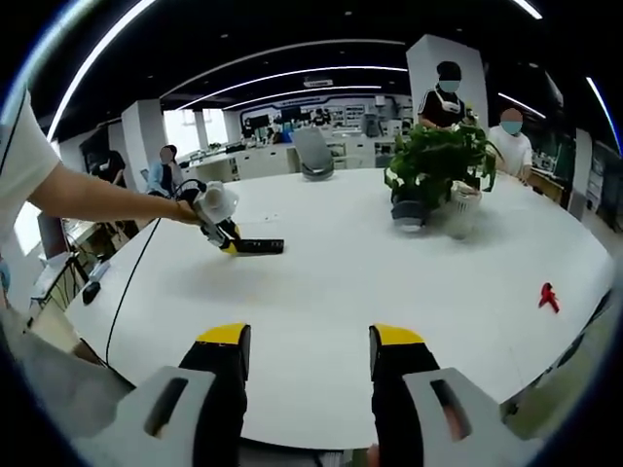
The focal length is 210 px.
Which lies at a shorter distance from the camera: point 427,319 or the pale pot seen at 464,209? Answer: Point 427,319
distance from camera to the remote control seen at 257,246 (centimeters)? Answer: 49.2 cm
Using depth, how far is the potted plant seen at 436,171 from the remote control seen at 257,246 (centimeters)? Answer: 50.7 cm
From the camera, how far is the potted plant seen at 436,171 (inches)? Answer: 18.0 in
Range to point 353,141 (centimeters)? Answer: 230.6 cm
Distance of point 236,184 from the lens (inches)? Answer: 45.3 in
